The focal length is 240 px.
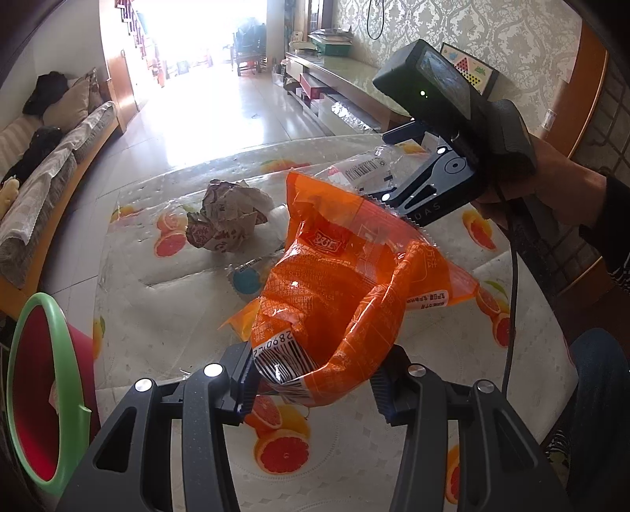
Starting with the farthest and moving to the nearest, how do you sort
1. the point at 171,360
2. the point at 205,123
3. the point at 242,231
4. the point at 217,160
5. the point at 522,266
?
the point at 205,123, the point at 217,160, the point at 522,266, the point at 242,231, the point at 171,360

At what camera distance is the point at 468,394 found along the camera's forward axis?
0.065 metres

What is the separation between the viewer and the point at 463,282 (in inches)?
3.98

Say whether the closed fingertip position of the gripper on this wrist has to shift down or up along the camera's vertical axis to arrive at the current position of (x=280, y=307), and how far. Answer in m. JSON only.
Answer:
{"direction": "up", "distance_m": 0.018}

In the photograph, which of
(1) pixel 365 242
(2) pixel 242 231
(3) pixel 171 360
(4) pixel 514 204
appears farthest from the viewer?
(2) pixel 242 231

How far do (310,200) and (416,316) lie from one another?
0.484 feet

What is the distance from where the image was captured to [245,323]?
0.111 m

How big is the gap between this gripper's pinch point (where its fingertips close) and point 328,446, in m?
0.099

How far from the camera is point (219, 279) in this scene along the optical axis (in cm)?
21.4

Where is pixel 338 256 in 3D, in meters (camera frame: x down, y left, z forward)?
(-0.004, -0.010, 0.110)

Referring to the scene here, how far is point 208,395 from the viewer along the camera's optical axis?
0.063m

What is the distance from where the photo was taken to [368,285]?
0.321ft

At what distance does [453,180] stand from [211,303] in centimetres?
21.5

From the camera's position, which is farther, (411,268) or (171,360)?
(171,360)

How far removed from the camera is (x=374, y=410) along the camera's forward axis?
0.158 metres

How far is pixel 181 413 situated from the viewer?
0.202ft

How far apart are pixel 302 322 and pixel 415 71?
0.142m

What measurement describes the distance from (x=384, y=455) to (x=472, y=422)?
12.6 centimetres

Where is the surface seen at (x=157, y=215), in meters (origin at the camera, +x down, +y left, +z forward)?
(-0.063, 0.201, 0.256)

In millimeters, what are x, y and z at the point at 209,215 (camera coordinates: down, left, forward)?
(-45, 95, 201)

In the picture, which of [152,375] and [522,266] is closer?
[152,375]

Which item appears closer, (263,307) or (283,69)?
(263,307)

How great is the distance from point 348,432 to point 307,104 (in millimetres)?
1621

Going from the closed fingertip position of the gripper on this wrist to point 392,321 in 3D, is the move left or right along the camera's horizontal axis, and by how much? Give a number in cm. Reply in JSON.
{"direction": "right", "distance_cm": 2.8}

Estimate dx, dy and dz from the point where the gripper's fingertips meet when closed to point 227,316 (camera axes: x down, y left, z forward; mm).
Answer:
(9, 75, 64)

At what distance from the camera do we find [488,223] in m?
0.280

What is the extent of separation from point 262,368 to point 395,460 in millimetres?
148
